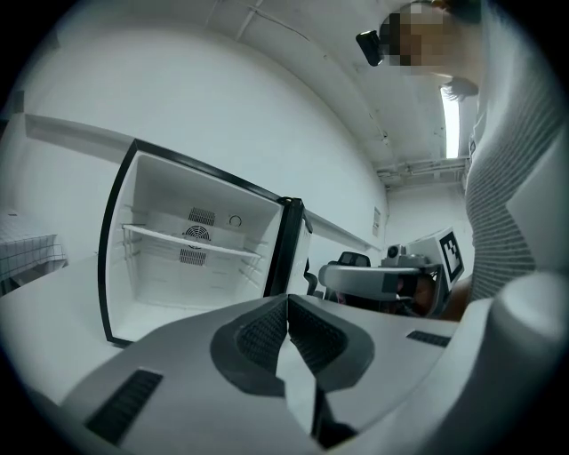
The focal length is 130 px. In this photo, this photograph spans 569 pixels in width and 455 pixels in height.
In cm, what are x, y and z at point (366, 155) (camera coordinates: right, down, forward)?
(150.9, -134.8, 207.4)

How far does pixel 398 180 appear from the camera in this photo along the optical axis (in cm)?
239.1

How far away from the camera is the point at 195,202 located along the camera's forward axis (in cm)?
41.3

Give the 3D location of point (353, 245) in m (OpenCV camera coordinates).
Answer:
(1.025, 0.267, 1.874)

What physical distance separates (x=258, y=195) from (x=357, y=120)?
2.172 metres

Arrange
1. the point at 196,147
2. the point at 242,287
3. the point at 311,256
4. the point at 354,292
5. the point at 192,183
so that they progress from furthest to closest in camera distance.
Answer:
1. the point at 311,256
2. the point at 196,147
3. the point at 242,287
4. the point at 192,183
5. the point at 354,292

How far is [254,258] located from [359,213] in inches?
75.25

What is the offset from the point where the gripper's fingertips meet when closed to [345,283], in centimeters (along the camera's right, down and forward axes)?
(4.9, 0.0, 0.5)

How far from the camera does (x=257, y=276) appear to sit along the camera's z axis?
0.384 m

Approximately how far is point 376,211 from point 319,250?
179.1 centimetres

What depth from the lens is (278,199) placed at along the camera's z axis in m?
0.372

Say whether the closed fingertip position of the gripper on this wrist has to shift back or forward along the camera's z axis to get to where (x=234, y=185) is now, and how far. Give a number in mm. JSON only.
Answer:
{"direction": "forward", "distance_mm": 188}

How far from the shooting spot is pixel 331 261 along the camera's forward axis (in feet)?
4.896

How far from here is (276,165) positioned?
102.3 cm

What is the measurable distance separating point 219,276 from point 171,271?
17.5cm

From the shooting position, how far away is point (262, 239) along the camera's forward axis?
0.406 meters

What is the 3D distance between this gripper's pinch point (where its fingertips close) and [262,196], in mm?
278

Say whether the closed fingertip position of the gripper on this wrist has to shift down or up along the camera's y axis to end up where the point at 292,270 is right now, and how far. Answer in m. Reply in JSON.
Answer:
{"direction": "down", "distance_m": 0.065}

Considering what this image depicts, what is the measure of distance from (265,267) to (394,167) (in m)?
3.094

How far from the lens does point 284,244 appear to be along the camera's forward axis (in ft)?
1.143

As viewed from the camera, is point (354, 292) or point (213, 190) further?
point (213, 190)

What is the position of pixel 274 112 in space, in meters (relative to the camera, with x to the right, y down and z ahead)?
(-0.095, -1.038, 0.982)

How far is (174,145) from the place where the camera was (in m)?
0.615

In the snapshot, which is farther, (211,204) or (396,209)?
(396,209)

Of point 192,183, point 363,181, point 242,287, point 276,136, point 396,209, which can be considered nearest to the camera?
point 192,183

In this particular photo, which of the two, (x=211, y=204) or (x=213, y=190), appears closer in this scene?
(x=213, y=190)

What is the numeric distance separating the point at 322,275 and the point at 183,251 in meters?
0.470
